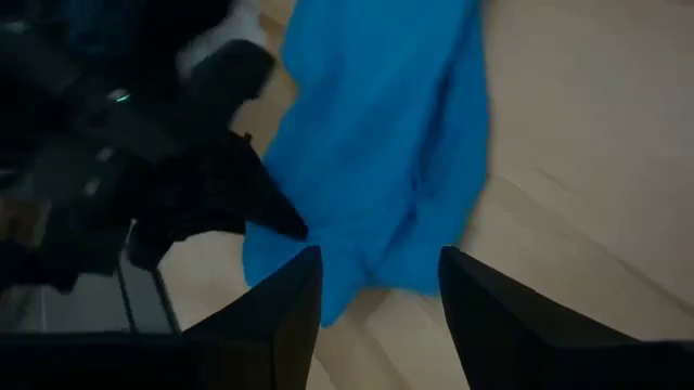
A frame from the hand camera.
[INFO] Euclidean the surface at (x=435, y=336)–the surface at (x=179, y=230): 18 centimeters
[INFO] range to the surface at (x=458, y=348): 9 centimeters
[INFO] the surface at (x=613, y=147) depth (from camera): 17 centimeters
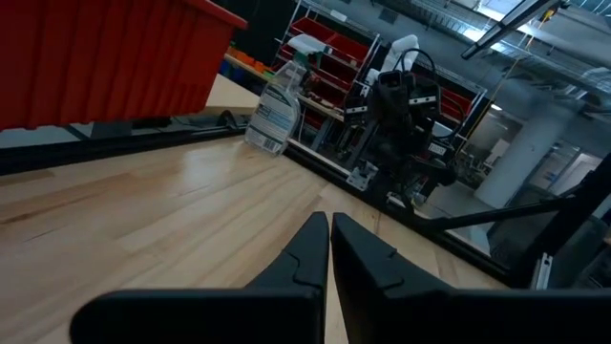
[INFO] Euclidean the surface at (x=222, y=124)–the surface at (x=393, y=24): 458 centimeters
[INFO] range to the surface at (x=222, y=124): 74 centimeters
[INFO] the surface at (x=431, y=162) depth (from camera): 82 centimeters
